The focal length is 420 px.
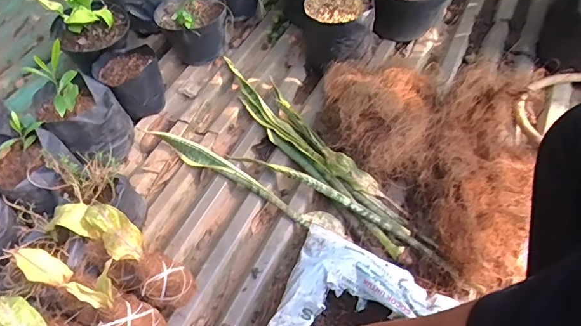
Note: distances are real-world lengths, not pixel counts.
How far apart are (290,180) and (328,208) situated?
9.4 cm

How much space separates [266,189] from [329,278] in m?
0.237

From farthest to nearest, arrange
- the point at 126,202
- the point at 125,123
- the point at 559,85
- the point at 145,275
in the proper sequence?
the point at 559,85, the point at 125,123, the point at 126,202, the point at 145,275

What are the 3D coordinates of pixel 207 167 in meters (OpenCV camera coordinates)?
(-0.171, 0.009, 0.845)

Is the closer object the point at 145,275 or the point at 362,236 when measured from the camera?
the point at 145,275

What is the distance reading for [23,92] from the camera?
940 millimetres

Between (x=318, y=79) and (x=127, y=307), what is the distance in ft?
2.164

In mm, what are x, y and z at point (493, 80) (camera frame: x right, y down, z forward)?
(369, -151, 786)

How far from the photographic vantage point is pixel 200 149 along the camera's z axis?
856 millimetres

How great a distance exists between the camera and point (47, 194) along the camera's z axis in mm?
692

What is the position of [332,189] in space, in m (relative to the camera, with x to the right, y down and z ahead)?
(0.077, 0.050, 0.784)

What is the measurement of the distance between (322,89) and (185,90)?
33.2 cm

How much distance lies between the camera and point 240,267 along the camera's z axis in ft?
2.441

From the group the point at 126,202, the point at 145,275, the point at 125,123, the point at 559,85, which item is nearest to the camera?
the point at 145,275

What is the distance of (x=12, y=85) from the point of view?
3.237 feet

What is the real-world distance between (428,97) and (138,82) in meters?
0.583

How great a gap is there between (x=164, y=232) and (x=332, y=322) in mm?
365

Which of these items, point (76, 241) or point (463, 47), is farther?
point (463, 47)

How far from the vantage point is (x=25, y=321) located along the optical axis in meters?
0.543

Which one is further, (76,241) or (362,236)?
(362,236)

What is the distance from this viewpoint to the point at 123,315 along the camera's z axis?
24.29 inches

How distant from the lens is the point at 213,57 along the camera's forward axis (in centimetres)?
100.7

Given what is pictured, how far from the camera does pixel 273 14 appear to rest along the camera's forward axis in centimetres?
107.2
